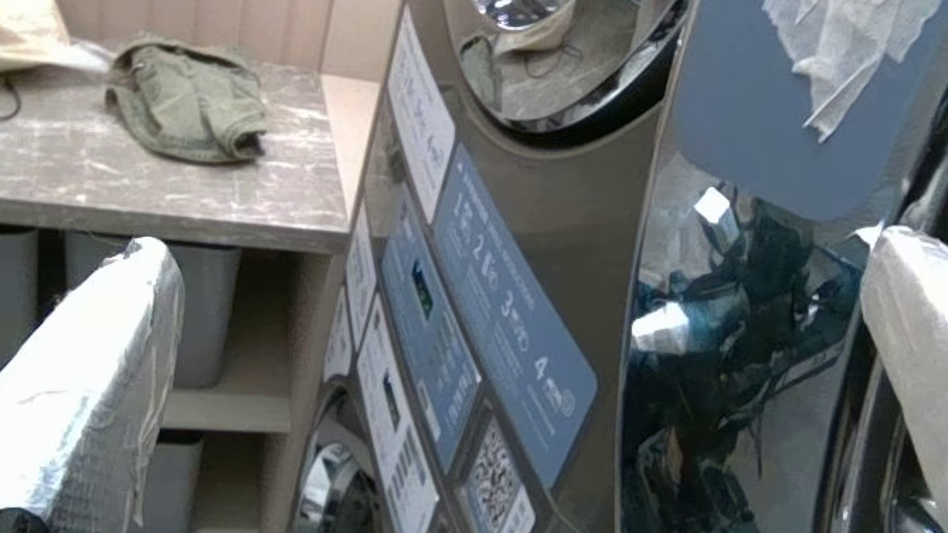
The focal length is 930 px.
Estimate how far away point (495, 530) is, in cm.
65.7
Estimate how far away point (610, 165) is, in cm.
51.2
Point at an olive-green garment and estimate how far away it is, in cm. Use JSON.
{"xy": [184, 95], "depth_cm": 135.9}
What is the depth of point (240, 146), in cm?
134.1
